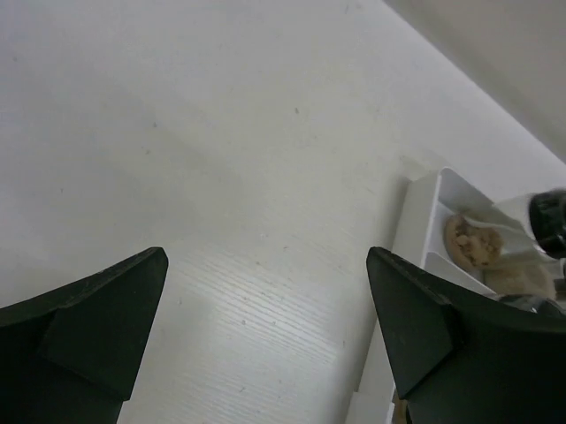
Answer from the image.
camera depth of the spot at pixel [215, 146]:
28.3 centimetres
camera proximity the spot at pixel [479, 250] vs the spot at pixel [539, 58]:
The spot at pixel [479, 250]
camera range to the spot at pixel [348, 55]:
38.7 centimetres
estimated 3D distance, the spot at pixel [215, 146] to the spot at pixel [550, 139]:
57.3 centimetres
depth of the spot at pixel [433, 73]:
45.1 centimetres
